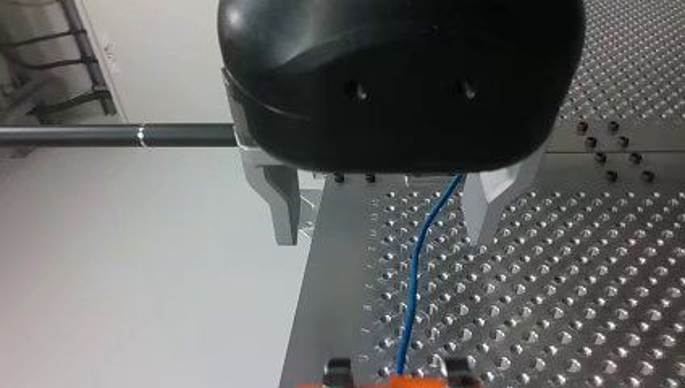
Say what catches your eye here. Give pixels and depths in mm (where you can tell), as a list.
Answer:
- cable (416, 275)
- dark rod (113, 133): 629 mm

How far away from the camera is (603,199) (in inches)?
16.19

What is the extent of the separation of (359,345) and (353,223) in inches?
4.83

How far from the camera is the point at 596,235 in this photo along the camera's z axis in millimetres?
378

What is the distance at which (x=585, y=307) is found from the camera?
32.3 cm

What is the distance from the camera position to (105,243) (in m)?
1.475

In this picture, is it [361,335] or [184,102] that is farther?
[184,102]

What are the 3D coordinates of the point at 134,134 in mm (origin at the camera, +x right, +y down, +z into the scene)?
(-269, -94, 622)

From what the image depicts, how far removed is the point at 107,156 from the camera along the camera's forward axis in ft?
6.209

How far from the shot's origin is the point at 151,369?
1.078 meters

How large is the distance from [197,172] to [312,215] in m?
1.408

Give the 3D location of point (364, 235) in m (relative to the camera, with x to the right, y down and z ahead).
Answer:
(0.013, 0.021, 0.397)

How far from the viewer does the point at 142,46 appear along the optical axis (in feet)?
5.647

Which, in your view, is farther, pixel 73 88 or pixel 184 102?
pixel 73 88

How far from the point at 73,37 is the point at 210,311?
1405 mm

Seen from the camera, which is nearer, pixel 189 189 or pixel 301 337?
pixel 301 337

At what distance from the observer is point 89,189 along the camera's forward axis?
1.714m

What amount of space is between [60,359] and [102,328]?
0.107 m
